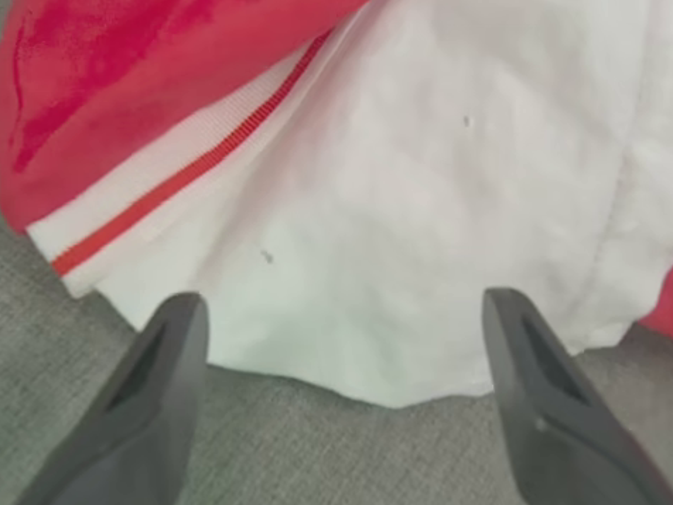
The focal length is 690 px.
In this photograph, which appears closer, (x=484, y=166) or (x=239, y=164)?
(x=484, y=166)

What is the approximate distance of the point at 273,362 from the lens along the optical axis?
145mm

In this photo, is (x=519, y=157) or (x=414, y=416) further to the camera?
(x=414, y=416)

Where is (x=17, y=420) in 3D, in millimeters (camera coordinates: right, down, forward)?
(-62, 33, 136)

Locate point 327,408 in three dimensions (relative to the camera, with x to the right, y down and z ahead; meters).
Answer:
(-0.002, 0.035, 0.154)

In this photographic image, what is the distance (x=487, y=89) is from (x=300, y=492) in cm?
9.1

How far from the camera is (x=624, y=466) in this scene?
0.071m

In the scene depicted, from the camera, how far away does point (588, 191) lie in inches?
5.04

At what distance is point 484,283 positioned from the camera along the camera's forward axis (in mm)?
135

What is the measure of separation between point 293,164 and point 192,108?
0.026m

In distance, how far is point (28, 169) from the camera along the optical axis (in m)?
0.128

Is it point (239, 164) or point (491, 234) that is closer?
point (491, 234)

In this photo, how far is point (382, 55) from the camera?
144 millimetres

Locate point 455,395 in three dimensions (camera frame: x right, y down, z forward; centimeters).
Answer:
(2.6, 3.2, 15.2)

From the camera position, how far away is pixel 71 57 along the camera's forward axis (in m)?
0.139

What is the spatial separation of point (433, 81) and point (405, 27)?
0.049 ft

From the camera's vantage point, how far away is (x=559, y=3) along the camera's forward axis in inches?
5.12

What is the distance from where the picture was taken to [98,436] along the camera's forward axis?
0.078m

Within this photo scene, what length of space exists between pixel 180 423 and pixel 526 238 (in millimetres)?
75
